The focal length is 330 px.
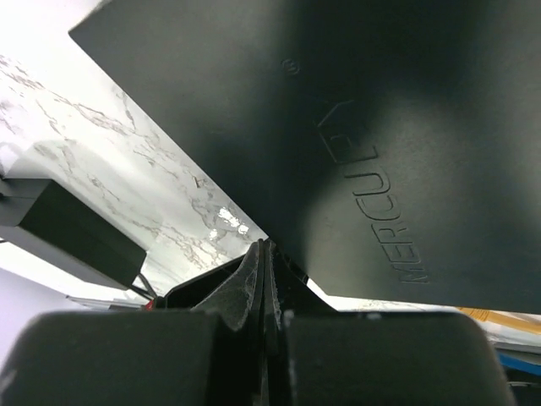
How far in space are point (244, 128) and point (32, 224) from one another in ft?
0.614

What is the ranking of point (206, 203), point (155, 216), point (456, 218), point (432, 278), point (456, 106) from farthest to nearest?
point (155, 216) → point (206, 203) → point (432, 278) → point (456, 218) → point (456, 106)

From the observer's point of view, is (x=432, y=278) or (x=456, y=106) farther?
(x=432, y=278)

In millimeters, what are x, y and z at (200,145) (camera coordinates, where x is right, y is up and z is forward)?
(-20, 17, 97)

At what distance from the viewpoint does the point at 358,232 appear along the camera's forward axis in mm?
114

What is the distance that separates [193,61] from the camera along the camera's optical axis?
0.072 meters

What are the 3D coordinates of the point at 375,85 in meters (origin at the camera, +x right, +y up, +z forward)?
(0.021, 0.023, 0.064)

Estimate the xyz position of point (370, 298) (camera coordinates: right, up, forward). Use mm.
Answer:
(50, -46, 160)

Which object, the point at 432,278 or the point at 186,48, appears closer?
the point at 186,48

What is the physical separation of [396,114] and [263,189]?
5.0 cm

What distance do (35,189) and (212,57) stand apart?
0.660ft

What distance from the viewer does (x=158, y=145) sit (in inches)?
5.86

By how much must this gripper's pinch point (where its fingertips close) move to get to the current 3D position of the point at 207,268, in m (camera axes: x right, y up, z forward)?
(-0.051, -0.035, 0.135)

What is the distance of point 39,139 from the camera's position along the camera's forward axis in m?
0.175

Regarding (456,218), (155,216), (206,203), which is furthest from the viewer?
(155,216)

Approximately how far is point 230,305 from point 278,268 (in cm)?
3.3

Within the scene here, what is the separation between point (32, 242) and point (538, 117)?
265 millimetres

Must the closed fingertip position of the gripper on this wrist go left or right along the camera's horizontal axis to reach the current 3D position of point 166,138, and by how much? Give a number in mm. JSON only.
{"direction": "left", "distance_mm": 43}

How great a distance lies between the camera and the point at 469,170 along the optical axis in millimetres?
76

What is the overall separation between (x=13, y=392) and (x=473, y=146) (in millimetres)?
83

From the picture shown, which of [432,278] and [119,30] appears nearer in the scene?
[119,30]

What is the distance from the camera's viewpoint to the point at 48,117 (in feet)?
0.508

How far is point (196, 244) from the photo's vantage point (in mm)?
241

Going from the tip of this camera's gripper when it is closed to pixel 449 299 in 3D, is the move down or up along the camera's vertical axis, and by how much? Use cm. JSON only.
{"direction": "down", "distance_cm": 1.9}

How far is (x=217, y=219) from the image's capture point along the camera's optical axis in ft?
0.645

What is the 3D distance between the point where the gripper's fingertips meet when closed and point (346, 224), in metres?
0.048

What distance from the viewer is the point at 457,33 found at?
0.052 metres
